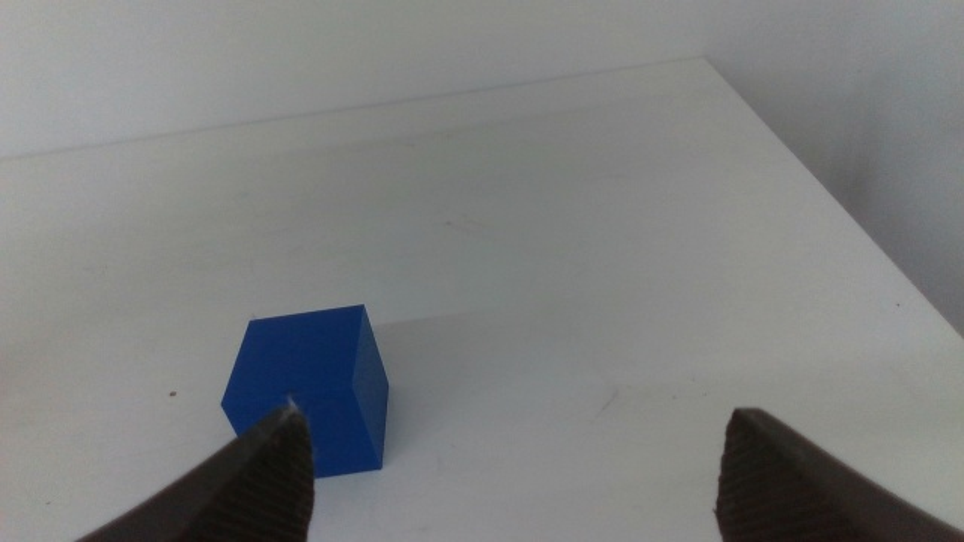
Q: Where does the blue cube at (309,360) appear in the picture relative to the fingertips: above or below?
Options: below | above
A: above
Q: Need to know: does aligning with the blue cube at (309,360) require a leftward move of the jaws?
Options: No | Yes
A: Yes
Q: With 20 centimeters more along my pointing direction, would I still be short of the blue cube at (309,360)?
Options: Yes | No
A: No
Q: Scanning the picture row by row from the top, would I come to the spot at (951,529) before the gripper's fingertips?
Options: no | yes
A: no
